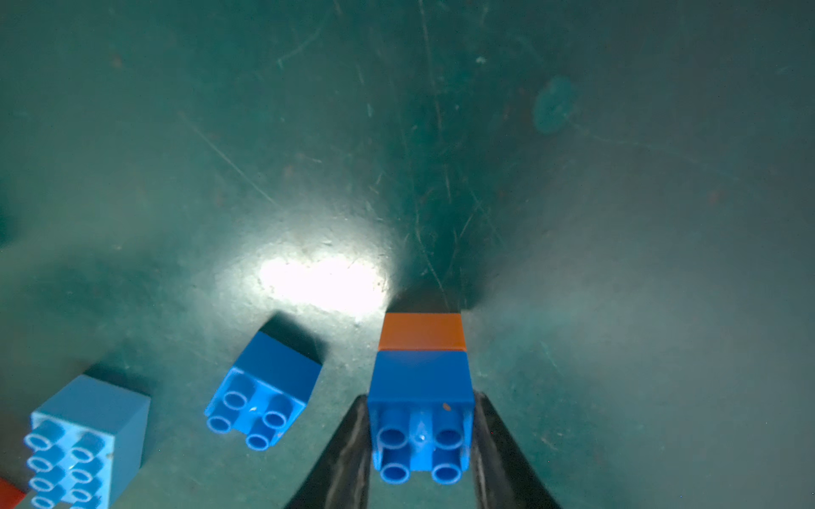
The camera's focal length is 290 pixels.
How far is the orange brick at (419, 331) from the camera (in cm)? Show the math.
Actual span ~ 3.2 cm
Opposite edges: (382, 331), (463, 332)
Apparent span = sqrt((463 - 382)**2 + (332 - 331)**2) = 81 px
Distance = focal length * actual span / apparent span = 290 * 3.2 / 81 = 11.5 cm
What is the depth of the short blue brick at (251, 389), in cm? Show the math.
Actual span ~ 3.2 cm
Opposite edges: (226, 375), (297, 416)
Apparent span = sqrt((297 - 226)**2 + (416 - 375)**2) = 82 px
Distance = focal length * actual span / apparent span = 290 * 3.2 / 82 = 11.3 cm
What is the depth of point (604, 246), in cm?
10.7
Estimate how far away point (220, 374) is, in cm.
13.8
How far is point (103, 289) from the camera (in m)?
0.121
